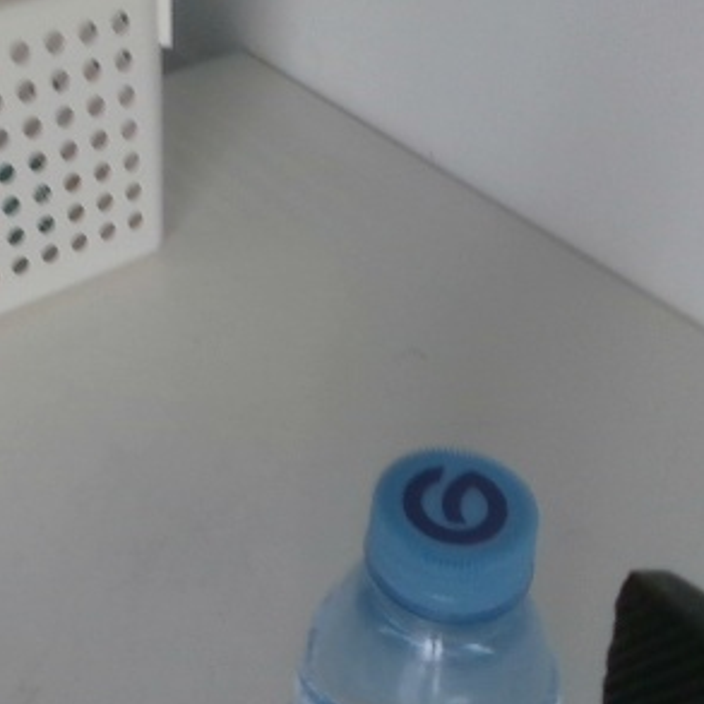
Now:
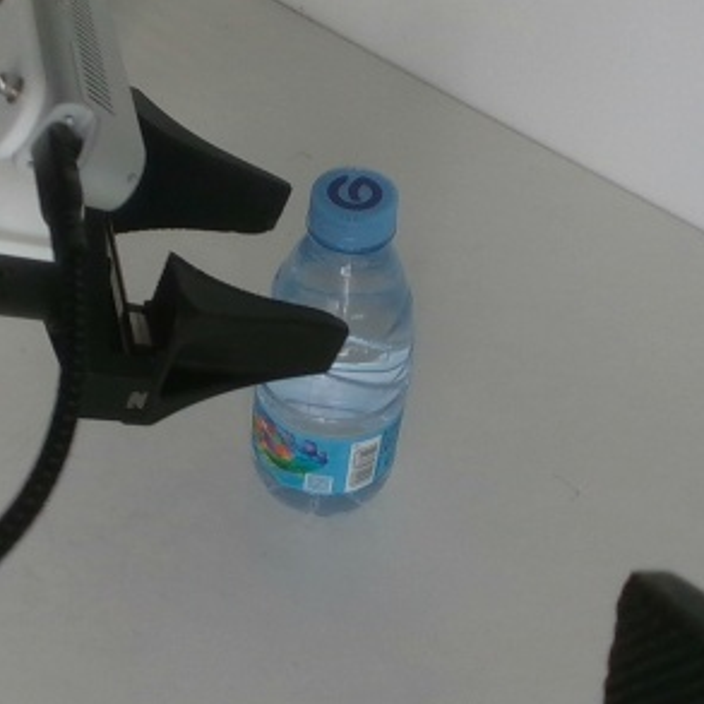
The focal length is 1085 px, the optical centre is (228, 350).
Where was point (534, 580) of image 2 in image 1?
out of view
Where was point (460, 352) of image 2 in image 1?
out of view
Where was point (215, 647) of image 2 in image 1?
out of view
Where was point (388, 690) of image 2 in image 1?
out of view
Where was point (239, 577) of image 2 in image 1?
out of view
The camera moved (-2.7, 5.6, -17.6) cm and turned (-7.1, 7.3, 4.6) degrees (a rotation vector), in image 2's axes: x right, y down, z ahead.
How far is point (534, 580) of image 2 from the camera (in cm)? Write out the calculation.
Match in image 1: out of view, so can't triangulate
Depth ≈ 47.2 cm
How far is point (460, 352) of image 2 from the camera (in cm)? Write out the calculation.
Match in image 1: out of view, so can't triangulate
Depth ≈ 56.4 cm
